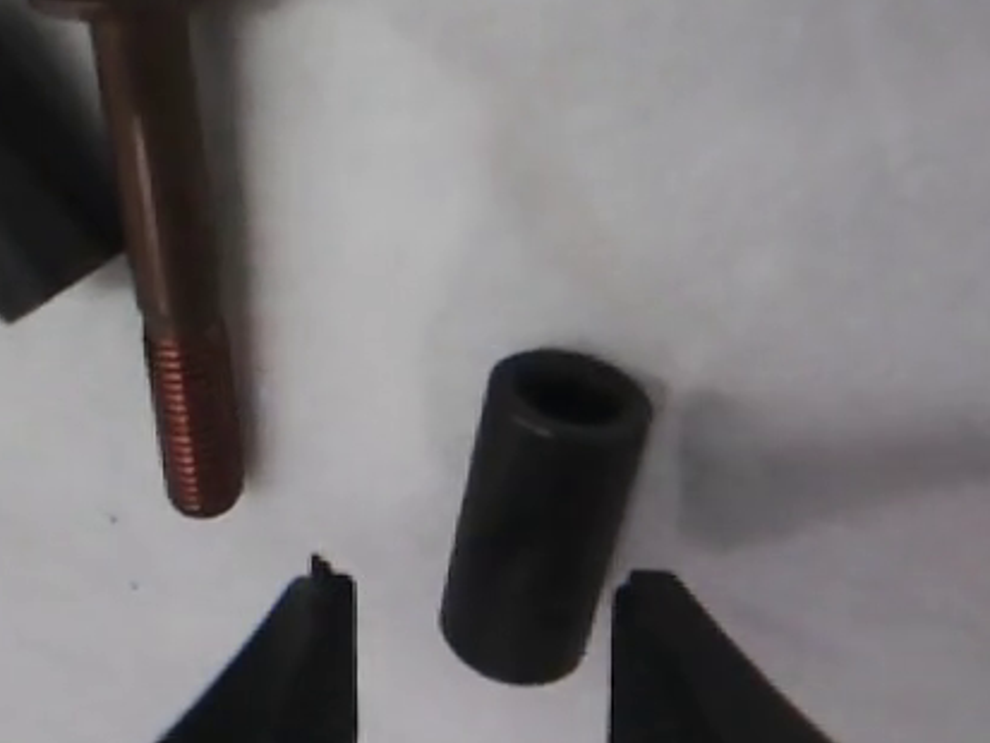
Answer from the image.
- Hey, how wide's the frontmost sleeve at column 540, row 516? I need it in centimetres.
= 1.8
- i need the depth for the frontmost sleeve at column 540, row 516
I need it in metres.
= 0.126
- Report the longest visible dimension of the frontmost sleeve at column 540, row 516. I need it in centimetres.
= 3.9
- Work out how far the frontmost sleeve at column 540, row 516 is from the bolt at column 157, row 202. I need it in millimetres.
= 55
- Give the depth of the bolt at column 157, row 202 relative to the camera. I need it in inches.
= 5.2
